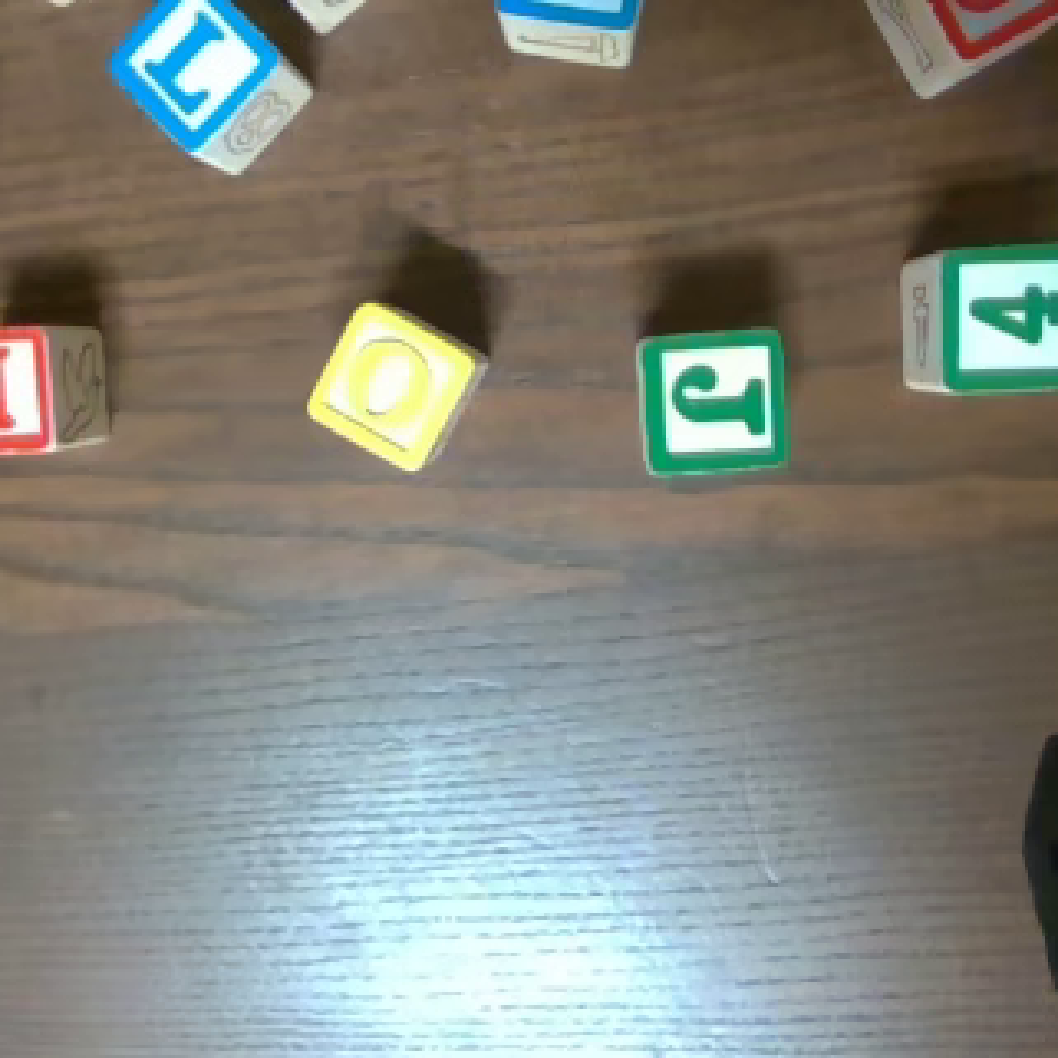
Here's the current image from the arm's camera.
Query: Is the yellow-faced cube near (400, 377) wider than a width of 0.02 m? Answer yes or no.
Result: Yes.
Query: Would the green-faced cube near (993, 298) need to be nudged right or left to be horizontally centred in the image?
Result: left
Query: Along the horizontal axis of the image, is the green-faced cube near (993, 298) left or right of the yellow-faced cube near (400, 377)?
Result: right
